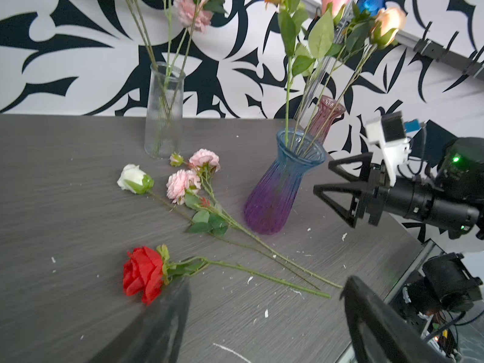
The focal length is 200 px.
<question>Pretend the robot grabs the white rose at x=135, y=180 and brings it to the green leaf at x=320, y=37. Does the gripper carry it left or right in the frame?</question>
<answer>right</answer>
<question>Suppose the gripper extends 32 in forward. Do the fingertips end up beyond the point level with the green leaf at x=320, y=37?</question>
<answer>Yep.</answer>
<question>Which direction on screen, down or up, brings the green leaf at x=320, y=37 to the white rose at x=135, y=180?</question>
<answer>down</answer>
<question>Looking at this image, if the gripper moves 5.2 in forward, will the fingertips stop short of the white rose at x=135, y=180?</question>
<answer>Yep.</answer>
